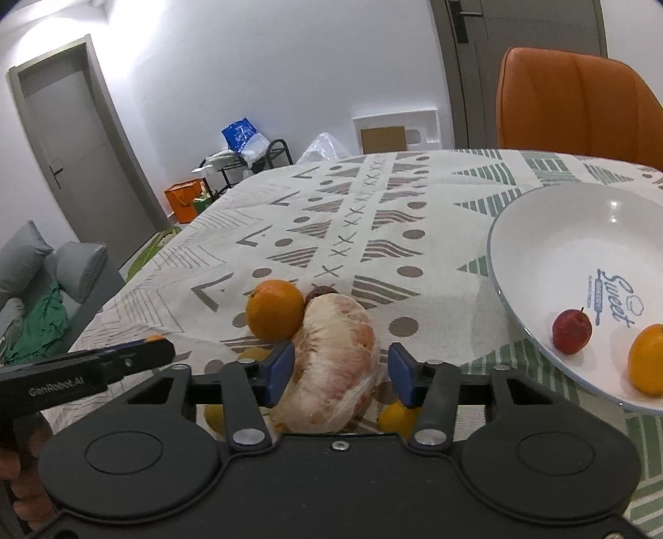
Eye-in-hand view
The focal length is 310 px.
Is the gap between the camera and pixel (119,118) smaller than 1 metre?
No.
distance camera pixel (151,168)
About 2.23 metres.
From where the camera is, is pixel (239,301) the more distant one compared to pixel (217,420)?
Yes.
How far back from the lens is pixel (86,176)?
About 1.74 metres.
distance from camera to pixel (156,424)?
About 0.05 metres.
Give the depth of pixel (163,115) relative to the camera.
About 1.88 metres.
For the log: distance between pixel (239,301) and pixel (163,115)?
About 2.42 metres.
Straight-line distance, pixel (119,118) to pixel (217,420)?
About 2.80 metres.
